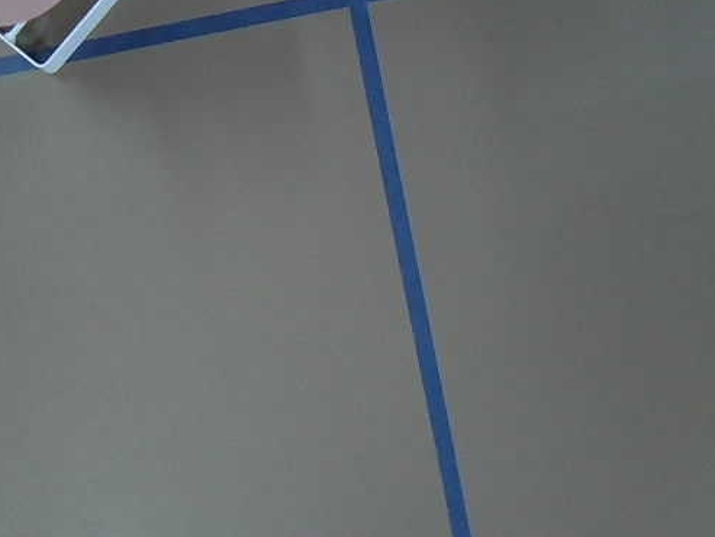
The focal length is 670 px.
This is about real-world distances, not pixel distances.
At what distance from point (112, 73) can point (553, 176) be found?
0.813ft

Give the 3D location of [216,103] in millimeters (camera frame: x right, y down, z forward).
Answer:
(-77, -90, 363)

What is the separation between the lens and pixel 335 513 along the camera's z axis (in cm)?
37.9

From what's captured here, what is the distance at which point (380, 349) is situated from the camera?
375 millimetres

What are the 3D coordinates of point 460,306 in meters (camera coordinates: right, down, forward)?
(0.056, 0.021, 0.376)

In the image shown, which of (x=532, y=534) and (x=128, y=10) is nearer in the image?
(x=128, y=10)

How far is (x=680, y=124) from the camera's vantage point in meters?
0.375

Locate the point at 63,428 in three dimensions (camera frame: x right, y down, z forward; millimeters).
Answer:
(-163, 89, 369)

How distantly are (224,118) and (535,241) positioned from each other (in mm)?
184

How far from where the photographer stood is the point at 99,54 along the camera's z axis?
35.8cm

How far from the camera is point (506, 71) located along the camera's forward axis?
36.9 cm

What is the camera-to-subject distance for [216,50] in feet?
1.185

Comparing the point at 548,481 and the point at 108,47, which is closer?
the point at 108,47

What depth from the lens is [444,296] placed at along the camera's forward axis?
375 mm

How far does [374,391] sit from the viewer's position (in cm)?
37.6

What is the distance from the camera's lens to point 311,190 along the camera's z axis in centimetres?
36.8

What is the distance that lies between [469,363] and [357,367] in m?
0.061

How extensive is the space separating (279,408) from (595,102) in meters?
0.241

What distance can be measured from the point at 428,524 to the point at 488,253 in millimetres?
153

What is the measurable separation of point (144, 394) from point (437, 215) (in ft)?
0.621
